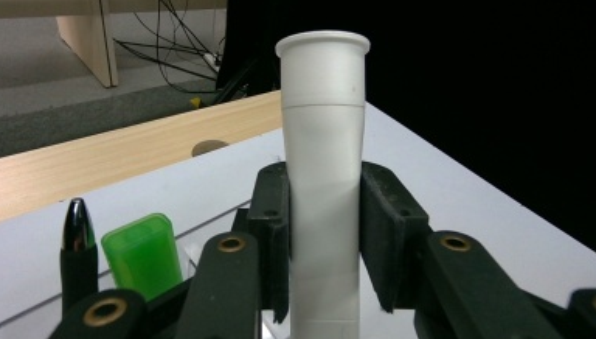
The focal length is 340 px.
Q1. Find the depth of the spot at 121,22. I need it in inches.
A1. 73.3

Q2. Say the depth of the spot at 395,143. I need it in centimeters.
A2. 44.0

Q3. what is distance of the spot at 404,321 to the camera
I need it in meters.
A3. 0.254

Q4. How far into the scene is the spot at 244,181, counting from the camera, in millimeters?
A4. 328

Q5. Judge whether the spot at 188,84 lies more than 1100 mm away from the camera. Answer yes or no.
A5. yes

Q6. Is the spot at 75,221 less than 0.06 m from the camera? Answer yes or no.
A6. no

